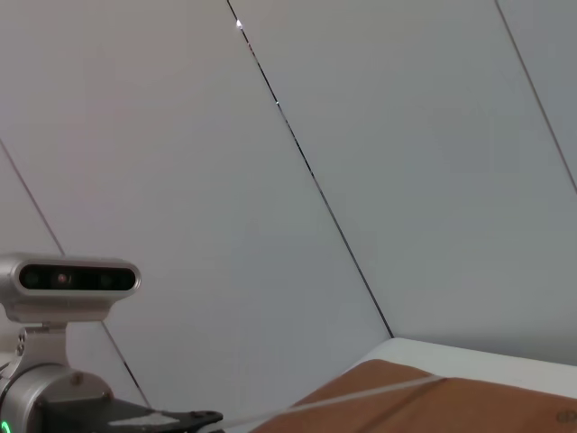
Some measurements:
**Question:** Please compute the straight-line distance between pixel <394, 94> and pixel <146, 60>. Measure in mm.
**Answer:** roughly 399 millimeters

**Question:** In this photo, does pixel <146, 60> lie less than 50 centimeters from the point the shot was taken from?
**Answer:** no

